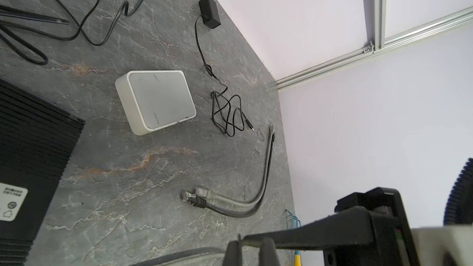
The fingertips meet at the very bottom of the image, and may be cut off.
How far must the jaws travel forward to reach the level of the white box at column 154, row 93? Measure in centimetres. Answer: Approx. 20.5 cm.
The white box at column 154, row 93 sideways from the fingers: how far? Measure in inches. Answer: Left: 4.4 in.
